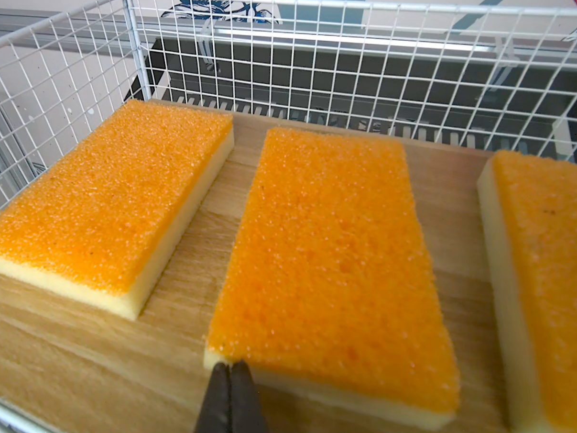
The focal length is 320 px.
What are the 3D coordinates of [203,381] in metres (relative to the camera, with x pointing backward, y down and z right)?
(-0.105, 0.050, -0.028)

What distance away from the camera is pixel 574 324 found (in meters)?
0.112

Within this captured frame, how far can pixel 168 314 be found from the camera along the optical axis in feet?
0.386

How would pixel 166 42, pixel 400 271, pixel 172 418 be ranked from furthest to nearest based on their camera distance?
pixel 166 42
pixel 400 271
pixel 172 418

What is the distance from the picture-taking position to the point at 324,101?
35.3 cm

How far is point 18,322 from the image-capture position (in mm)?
107

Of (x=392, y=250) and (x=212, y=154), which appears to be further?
(x=212, y=154)

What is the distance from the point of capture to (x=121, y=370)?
0.337 ft

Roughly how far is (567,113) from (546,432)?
313 millimetres

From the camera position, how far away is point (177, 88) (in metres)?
0.372

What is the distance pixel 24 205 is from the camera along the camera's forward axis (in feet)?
0.389

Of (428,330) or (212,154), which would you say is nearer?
(428,330)

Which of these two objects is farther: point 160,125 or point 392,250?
point 160,125

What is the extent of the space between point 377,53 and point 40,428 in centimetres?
34.9

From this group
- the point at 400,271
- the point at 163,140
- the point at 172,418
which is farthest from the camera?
the point at 163,140

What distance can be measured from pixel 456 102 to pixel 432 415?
0.998 ft

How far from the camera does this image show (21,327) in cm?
10.6

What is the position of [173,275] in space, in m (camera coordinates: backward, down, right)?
(-0.129, 0.023, -0.048)

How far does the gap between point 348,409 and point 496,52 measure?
0.322 m

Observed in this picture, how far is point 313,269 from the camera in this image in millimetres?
115

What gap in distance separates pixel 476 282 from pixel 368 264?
54 mm

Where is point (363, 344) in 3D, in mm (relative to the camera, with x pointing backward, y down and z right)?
(-100, 33, 20)

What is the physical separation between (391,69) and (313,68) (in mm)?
75
